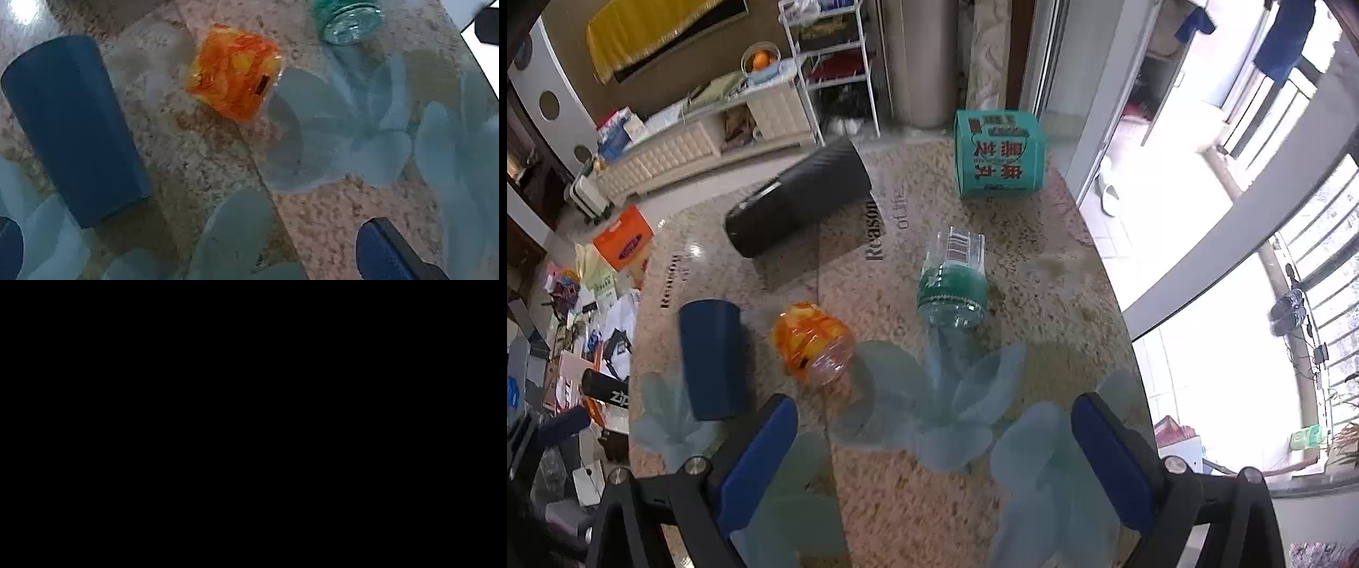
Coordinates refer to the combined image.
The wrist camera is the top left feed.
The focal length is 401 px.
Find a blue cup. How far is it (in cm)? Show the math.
Pixel: (77, 130)
Endpoints: (33, 151), (121, 109)
Span in the image = sqrt((121 - 33)^2 + (151 - 109)^2) = 98 px
True span: about 6.2 cm
Depth = focal length * true span / span in the image = 401 * 6.2 / 98 = 25.4 cm
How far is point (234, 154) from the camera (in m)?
0.304
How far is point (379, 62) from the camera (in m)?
0.362
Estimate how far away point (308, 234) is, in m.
0.287
